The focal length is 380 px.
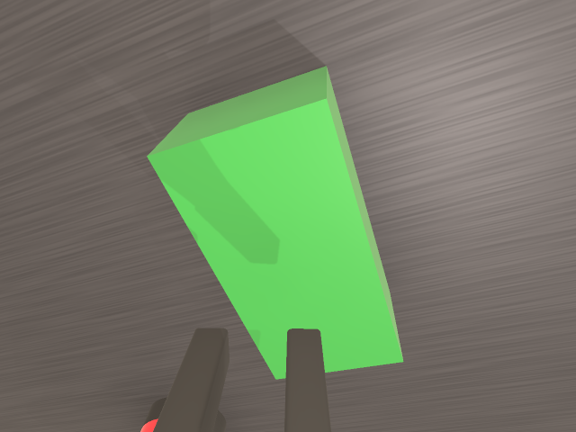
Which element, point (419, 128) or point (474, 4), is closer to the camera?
point (474, 4)

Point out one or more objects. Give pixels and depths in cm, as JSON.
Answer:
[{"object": "block", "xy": [283, 220], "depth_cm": 12.4}]

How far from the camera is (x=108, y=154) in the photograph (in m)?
0.16

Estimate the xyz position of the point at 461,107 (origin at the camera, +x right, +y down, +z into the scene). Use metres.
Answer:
(0.063, -0.040, 0.139)

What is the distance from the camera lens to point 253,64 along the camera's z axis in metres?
0.14

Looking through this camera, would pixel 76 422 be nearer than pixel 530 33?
No

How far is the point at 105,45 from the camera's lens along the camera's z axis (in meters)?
0.14

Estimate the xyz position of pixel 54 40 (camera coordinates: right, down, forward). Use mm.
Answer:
(-85, -64, 139)

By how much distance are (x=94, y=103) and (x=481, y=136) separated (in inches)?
5.92

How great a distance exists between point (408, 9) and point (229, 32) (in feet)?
0.20

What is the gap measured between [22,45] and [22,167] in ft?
0.18

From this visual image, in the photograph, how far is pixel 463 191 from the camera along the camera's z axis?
157 millimetres

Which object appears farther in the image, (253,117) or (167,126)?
(167,126)

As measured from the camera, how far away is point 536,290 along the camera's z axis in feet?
0.60

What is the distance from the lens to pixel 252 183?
11.7cm

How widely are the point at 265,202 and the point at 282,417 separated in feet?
0.66

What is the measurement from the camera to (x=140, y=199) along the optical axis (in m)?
0.17

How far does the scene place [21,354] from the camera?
0.25 metres
